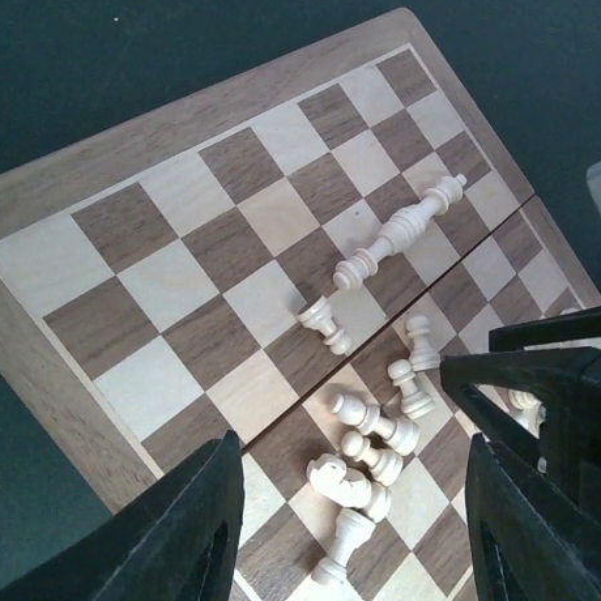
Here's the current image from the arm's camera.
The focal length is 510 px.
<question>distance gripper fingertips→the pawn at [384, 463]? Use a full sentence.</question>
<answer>The Euclidean distance from the gripper fingertips to the pawn at [384, 463] is 0.138 m.</answer>
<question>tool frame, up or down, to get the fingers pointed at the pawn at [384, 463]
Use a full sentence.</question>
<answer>For pointing at the pawn at [384, 463], the required vertical shift in the gripper's frame is down.</answer>
